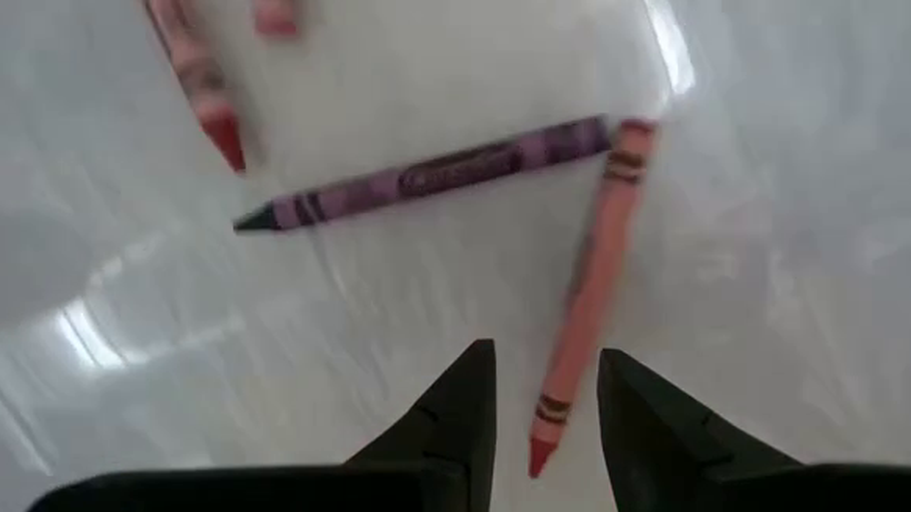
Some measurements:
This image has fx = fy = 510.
**what's the in-plane offset to the purple crayon at [561, 143] from the tool tip's line**
right by 3 mm / up by 45 mm

**The gripper must shift which way to line up with the red crayon at [601, 252], left or right?**
right

**Q: Based on the wrist camera image, which vertical direction must the end effector shift to point directly at the red crayon at [601, 252]?**
up

**Camera distance of the red crayon at [601, 252]?**
121 mm

